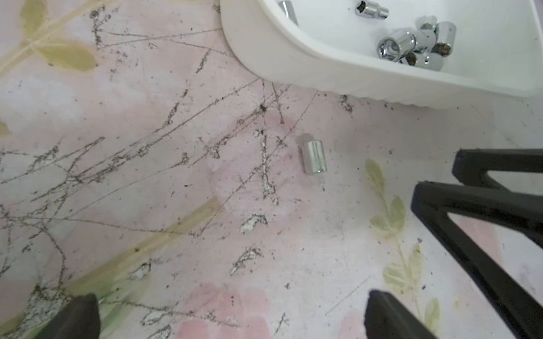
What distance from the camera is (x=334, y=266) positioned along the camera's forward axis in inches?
8.76

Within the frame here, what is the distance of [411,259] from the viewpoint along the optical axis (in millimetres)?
255

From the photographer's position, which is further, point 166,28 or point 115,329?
point 166,28

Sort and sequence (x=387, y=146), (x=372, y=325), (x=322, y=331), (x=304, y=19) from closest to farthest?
1. (x=372, y=325)
2. (x=322, y=331)
3. (x=304, y=19)
4. (x=387, y=146)

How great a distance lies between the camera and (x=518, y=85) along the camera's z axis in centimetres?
25.5

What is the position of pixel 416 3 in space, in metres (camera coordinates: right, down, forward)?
(0.129, -0.142, 0.305)

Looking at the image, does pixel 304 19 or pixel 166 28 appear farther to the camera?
pixel 304 19

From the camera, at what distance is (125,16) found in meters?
0.177

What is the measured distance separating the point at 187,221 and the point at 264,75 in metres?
0.093

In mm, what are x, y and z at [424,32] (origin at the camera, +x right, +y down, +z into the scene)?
(124, -107, 283)

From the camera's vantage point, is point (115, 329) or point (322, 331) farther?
point (322, 331)

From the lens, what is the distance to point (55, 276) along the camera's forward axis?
148 mm

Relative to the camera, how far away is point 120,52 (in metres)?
0.174

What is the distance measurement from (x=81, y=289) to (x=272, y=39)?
142 mm

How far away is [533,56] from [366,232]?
0.572 feet

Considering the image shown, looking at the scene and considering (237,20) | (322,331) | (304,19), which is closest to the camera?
(237,20)

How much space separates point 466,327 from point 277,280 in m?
0.154

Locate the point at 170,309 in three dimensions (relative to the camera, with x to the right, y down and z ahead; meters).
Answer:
(-0.051, 0.064, 0.171)

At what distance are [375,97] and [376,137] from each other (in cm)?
2.8

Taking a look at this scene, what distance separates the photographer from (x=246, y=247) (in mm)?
196

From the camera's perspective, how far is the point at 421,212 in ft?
0.593

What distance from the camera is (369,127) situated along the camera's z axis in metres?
0.257

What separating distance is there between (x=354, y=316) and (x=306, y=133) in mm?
108
